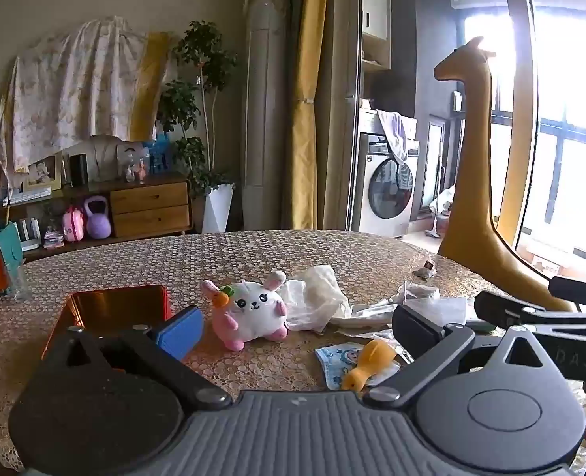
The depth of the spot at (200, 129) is 70.4in.
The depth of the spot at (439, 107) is 88.2in.
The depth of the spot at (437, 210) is 99.4in.
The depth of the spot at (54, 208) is 56.7in.
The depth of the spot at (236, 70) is 68.4in.
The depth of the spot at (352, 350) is 15.7in.
